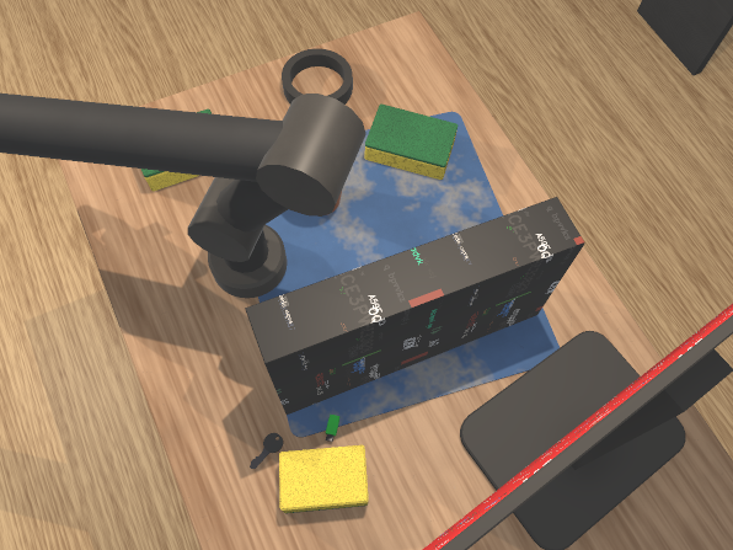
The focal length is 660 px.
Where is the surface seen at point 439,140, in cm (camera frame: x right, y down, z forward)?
(9.6, -17.6, 86.5)

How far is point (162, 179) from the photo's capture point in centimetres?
85.3

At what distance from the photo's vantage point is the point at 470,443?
728 millimetres

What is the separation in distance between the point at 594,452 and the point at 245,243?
408 mm

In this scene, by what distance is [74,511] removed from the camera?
56.75 inches

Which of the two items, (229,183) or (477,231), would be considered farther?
(229,183)

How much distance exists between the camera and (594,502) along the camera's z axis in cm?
70.2

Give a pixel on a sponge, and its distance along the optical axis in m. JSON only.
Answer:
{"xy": [322, 479], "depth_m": 0.688}

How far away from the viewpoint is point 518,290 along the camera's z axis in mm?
681

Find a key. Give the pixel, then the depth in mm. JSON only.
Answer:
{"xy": [268, 448], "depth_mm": 731}

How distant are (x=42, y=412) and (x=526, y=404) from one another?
47.72 inches

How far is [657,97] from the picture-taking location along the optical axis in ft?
6.370

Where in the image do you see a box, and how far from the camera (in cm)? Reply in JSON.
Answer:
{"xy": [412, 304], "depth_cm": 60.0}

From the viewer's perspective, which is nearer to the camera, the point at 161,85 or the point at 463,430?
the point at 463,430

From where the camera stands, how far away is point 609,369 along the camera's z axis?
30.11 inches

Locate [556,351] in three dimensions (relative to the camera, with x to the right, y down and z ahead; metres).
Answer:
(0.225, 0.090, 0.775)

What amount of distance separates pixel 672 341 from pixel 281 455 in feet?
4.105

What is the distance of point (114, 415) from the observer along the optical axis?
60.18 inches

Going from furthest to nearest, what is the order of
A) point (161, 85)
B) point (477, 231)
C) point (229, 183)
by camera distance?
point (161, 85) > point (229, 183) > point (477, 231)

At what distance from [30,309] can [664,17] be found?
196.1 centimetres

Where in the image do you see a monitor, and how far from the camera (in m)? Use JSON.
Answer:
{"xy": [578, 394], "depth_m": 0.752}
